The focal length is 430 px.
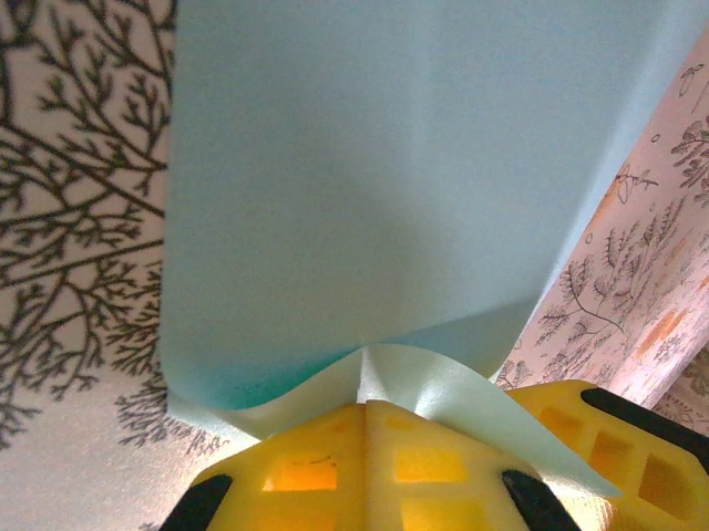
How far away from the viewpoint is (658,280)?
0.654ft

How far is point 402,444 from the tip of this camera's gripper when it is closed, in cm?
2.3

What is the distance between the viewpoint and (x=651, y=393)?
1.486 feet

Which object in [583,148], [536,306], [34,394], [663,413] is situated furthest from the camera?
[663,413]

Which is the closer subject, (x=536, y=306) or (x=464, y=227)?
(x=464, y=227)

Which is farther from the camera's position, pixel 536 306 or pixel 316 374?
pixel 536 306

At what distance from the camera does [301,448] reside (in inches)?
2.84

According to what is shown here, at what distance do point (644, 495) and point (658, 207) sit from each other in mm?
92

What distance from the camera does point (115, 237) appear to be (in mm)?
44

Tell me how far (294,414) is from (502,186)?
5.7 cm

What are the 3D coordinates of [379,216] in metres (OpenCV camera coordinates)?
(0.003, -0.008, 0.065)

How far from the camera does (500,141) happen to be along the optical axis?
7.3 cm

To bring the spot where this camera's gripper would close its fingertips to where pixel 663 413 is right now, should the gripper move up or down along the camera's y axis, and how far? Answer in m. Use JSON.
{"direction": "down", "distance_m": 0.176}

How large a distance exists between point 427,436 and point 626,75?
0.08 meters

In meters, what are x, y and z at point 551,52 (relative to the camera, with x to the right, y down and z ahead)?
(0.031, -0.035, 0.069)

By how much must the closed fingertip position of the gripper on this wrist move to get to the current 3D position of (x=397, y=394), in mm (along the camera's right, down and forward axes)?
(7, -5, 4)

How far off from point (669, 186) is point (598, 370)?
0.12 m

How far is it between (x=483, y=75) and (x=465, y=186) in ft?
0.06

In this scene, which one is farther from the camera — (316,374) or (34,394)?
(316,374)

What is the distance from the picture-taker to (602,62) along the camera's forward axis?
0.08 metres

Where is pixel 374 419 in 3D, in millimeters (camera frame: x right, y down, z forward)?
(3, 29, 80)

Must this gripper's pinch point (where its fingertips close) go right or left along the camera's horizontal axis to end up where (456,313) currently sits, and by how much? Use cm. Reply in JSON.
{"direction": "right", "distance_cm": 2.0}

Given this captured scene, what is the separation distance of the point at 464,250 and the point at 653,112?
0.06m

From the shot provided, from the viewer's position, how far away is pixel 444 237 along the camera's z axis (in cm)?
7.8

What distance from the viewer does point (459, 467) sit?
0.221 ft

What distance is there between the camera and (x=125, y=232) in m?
0.04

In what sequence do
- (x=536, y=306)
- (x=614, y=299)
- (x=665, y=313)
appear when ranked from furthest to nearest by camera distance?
(x=665, y=313)
(x=614, y=299)
(x=536, y=306)
